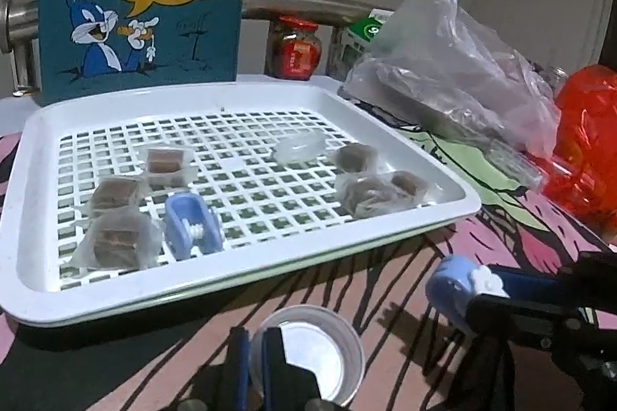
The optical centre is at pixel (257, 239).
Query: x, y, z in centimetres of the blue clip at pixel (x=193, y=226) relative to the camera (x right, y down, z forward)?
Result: (-3.2, -0.9, 18.5)
